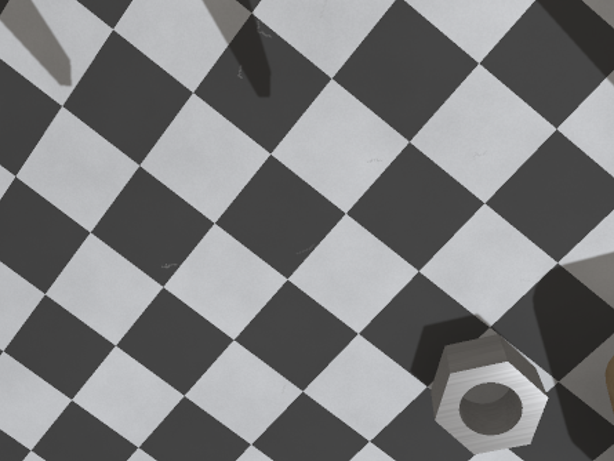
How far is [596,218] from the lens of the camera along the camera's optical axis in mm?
247

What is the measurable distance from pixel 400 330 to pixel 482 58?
0.115 m

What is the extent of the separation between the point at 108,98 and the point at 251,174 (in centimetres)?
6.4

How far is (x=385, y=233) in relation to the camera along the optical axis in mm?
258

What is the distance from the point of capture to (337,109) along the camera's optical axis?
0.242 meters

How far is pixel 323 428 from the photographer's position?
29.5 cm

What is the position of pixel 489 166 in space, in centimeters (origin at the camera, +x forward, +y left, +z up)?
(24.4, -6.9, 2.5)

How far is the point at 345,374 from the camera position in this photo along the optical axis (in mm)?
284

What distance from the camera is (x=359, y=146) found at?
0.246 m

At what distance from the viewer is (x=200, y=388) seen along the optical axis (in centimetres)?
29.4

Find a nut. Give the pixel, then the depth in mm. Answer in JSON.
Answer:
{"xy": [496, 416], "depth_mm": 272}

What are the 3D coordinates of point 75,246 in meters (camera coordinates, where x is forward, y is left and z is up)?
(0.275, 0.098, -0.006)

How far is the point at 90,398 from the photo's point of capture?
302mm
